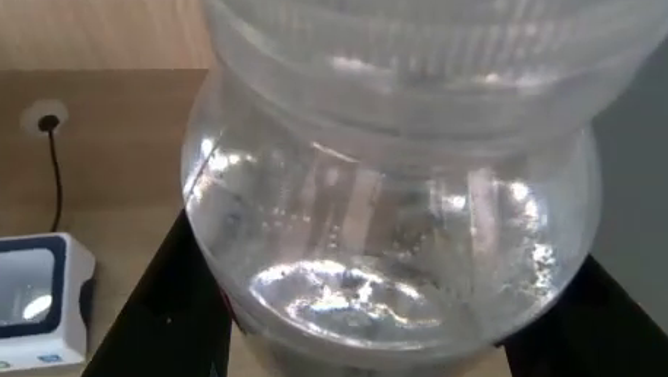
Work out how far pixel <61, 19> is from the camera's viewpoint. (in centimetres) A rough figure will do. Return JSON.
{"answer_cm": 55}
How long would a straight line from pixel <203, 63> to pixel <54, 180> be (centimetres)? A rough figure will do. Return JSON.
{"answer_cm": 24}
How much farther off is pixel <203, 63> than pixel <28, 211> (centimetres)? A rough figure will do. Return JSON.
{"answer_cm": 12}
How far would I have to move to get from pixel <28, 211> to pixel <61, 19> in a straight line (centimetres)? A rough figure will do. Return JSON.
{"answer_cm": 23}
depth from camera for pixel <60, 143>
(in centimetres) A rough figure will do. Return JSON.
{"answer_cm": 56}
